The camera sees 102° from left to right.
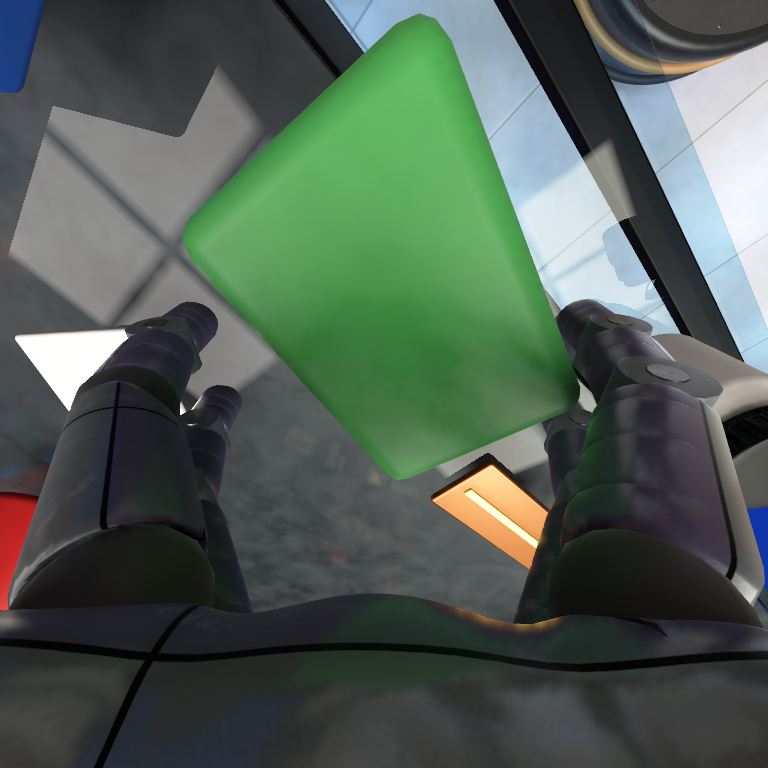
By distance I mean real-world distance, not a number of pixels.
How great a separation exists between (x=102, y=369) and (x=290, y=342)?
55mm

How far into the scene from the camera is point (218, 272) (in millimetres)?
71

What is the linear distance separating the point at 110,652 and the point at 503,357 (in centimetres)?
8.3

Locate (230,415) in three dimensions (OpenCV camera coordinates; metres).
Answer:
(-0.075, 0.015, 0.151)

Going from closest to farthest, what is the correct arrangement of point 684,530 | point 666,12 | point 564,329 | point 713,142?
1. point 684,530
2. point 564,329
3. point 666,12
4. point 713,142

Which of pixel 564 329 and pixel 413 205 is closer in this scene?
pixel 413 205

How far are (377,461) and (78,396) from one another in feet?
0.268

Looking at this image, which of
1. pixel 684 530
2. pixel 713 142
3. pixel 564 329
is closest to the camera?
pixel 684 530

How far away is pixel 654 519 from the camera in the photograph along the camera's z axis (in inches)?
1.69

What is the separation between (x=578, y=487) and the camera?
5.7cm

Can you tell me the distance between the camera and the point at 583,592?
0.039m

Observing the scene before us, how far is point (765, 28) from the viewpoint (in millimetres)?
548

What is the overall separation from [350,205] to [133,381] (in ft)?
0.228

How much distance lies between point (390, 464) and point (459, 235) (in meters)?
0.071

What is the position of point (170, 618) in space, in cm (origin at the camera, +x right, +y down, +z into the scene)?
(-2.3, 2.6, 3.4)

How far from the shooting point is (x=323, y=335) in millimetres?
79

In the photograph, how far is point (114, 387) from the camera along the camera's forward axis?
7.3 centimetres

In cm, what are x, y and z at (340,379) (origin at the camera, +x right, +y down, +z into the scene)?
(-1.2, -0.1, 8.5)

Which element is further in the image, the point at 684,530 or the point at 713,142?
the point at 713,142

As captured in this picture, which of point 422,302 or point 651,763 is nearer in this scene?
point 651,763

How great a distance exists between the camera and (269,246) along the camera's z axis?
6.8 cm

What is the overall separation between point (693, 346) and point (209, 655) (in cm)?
25.5

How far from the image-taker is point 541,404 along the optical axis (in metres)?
0.089
